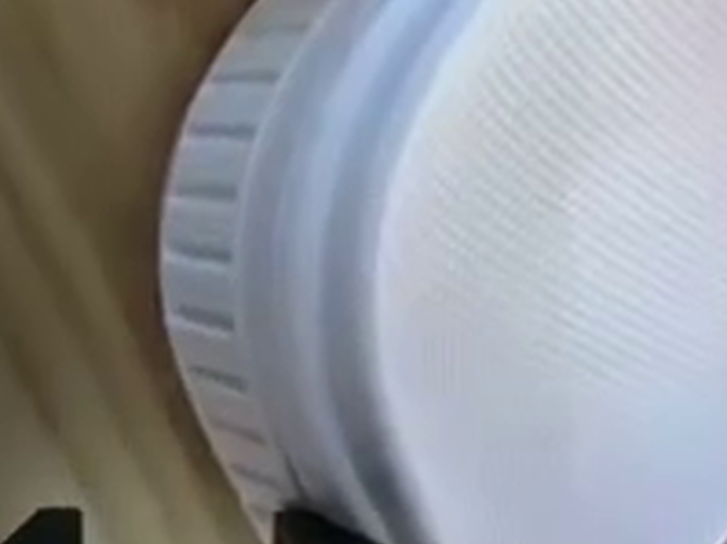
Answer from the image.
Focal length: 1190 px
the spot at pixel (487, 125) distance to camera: 10.9 centimetres
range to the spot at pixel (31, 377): 10.6 centimetres
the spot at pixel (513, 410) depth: 11.8 centimetres
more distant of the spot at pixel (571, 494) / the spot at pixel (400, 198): The spot at pixel (571, 494)
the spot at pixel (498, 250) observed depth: 11.3 centimetres
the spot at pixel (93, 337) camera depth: 10.9 centimetres
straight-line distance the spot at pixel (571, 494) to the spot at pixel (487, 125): 4.1 centimetres
